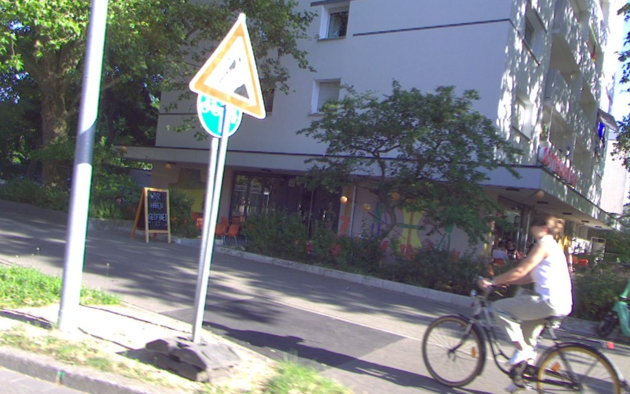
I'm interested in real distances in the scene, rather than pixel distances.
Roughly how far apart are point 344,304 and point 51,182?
44.6 ft

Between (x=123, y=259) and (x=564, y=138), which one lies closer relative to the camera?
(x=123, y=259)

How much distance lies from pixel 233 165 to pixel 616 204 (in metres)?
55.8

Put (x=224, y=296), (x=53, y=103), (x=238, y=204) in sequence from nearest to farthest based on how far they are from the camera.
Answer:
(x=224, y=296) < (x=53, y=103) < (x=238, y=204)

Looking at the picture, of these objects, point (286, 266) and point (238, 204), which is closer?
point (286, 266)

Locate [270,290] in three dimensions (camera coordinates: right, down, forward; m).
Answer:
(-0.74, 1.53, 8.53)

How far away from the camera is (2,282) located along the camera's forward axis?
22.4ft

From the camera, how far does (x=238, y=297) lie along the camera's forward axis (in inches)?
302

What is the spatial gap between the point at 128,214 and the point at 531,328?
14451mm

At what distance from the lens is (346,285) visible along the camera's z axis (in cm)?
992

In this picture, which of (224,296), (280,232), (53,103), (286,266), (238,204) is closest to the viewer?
(224,296)

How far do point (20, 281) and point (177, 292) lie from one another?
1997 millimetres

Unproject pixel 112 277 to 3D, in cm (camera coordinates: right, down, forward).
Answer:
(-324, 126, 833)

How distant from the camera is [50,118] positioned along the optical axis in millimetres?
17761

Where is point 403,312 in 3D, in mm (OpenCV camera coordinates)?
(1420, 1773, 7874)

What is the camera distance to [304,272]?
1099cm

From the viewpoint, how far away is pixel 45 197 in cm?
1636

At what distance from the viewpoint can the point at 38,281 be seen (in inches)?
277

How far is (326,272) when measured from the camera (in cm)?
1081

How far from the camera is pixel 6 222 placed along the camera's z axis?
14.5m

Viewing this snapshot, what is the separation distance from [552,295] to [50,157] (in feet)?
50.8

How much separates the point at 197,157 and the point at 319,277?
1103 centimetres

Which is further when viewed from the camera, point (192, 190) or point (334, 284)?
point (192, 190)
